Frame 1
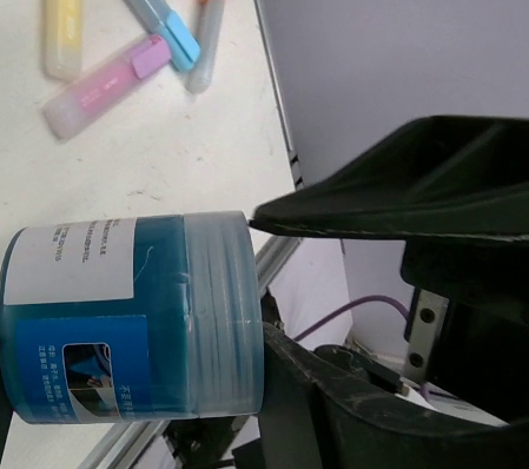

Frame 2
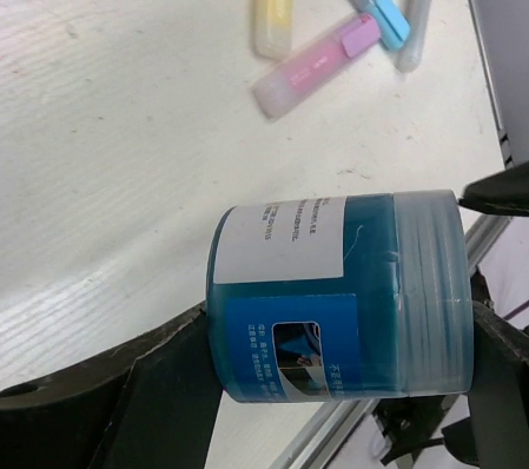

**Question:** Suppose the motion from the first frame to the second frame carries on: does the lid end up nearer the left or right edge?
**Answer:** right

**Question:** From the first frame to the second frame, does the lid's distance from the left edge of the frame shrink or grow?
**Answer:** grow

